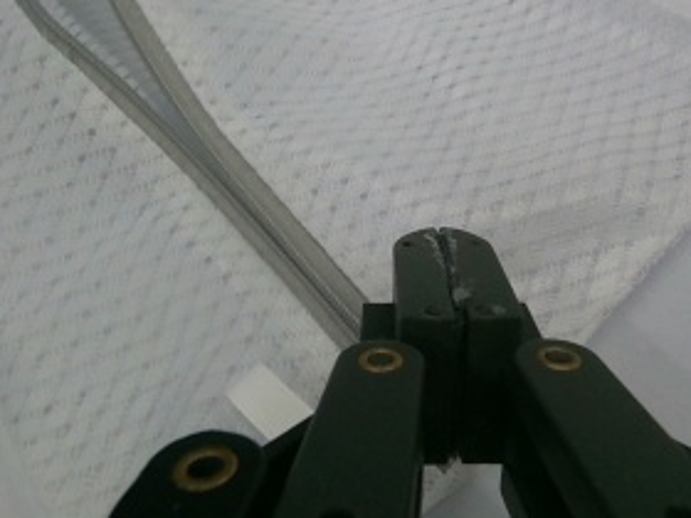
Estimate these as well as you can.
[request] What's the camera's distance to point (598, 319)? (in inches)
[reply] 4.6
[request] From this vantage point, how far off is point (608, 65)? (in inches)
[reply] 5.9
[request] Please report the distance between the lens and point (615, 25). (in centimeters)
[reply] 15.6
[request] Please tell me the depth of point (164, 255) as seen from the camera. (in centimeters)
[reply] 13.0
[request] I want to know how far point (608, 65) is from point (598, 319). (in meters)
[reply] 0.081
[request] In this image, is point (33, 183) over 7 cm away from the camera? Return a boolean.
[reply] True
